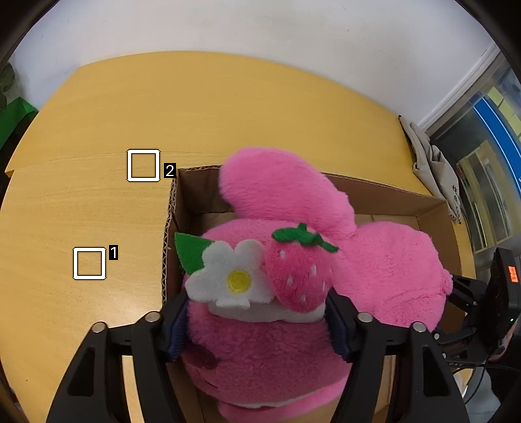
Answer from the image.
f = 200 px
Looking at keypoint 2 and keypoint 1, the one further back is keypoint 2.
